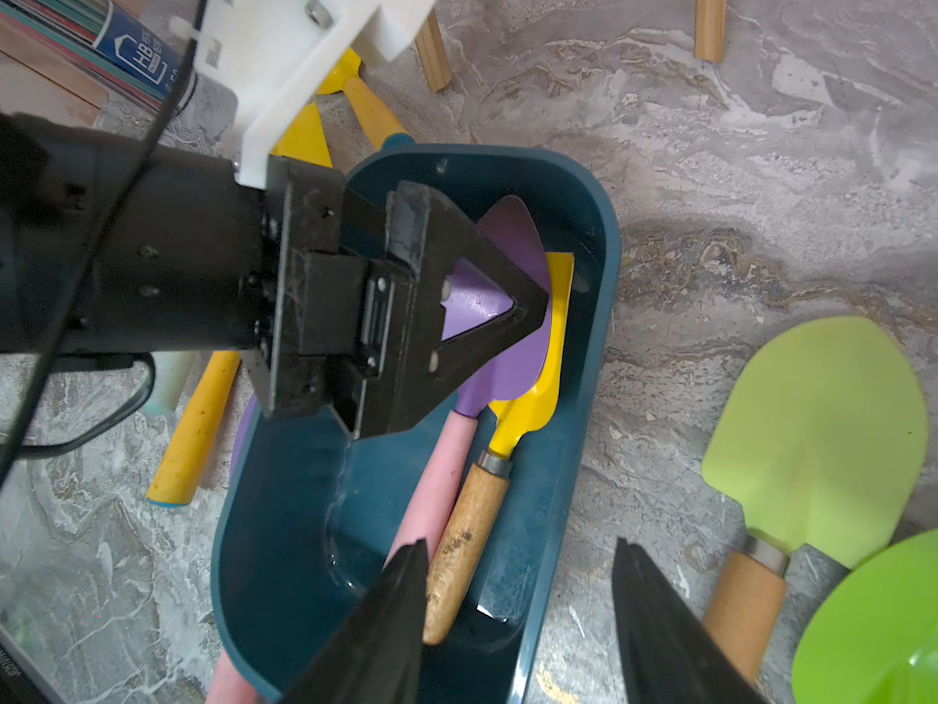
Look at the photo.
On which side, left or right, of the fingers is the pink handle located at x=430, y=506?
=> left
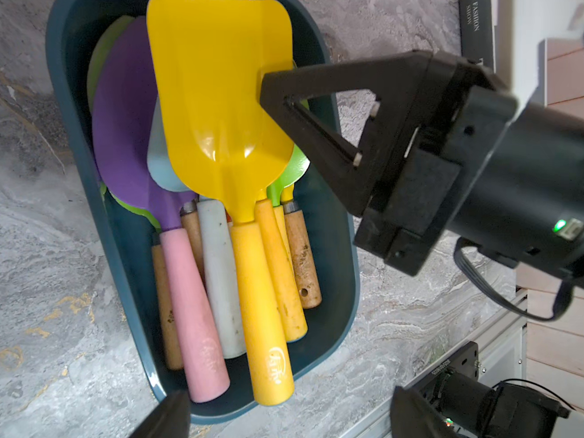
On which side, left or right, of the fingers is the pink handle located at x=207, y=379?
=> left
